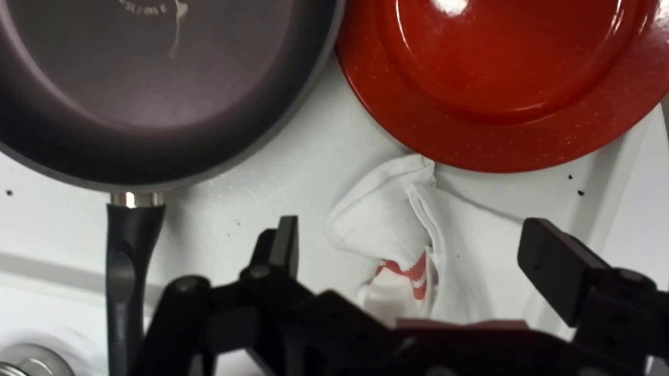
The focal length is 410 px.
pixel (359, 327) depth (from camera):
8.8 centimeters
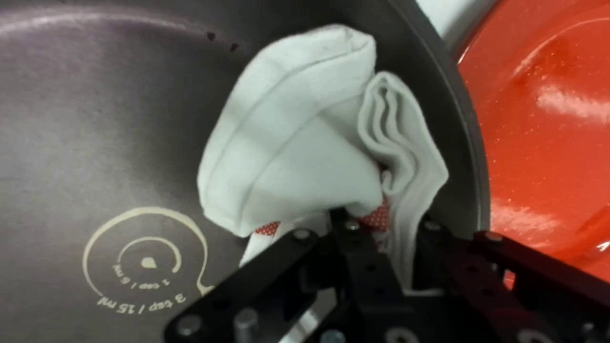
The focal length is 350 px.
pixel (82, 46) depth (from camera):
13.2 centimeters
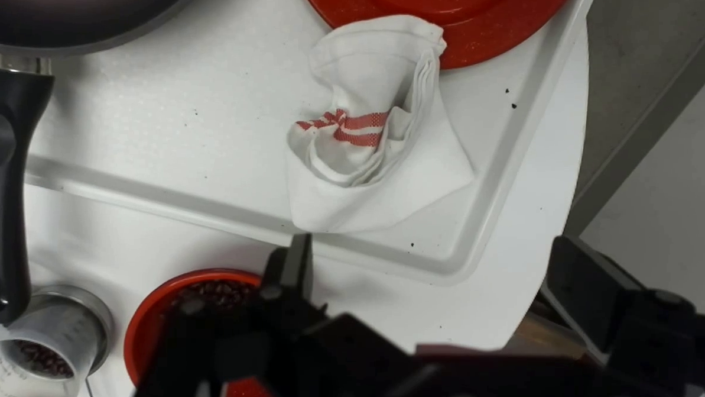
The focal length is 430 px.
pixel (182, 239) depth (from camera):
40.0 centimeters
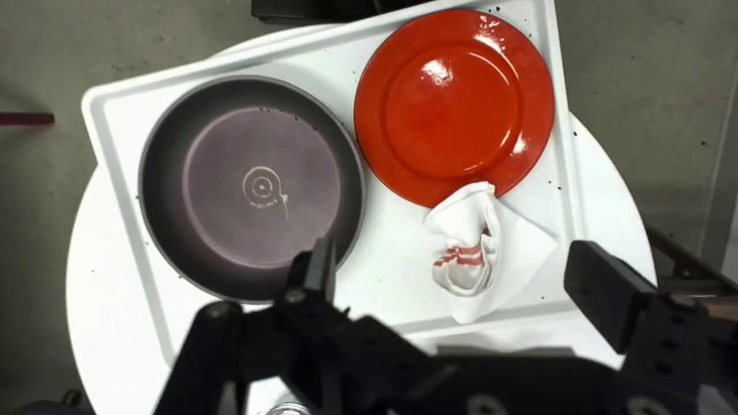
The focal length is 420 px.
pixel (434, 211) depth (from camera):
56.3 centimeters
